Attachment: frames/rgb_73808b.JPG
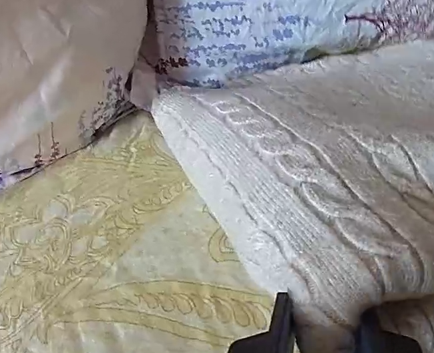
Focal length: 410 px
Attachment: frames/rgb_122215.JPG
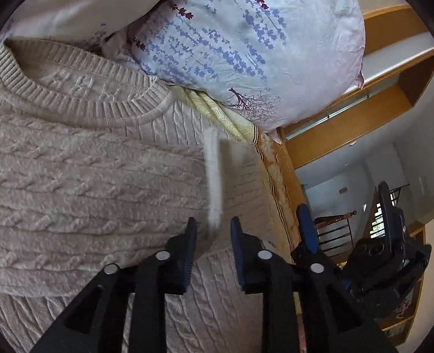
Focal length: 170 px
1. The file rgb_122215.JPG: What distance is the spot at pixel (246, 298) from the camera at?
Approximately 0.154m
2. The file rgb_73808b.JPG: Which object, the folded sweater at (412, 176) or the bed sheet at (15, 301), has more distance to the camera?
The bed sheet
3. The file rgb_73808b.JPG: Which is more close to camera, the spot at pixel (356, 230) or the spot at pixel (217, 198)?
The spot at pixel (356, 230)
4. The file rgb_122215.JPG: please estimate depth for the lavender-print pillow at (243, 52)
Approximately 0.183m
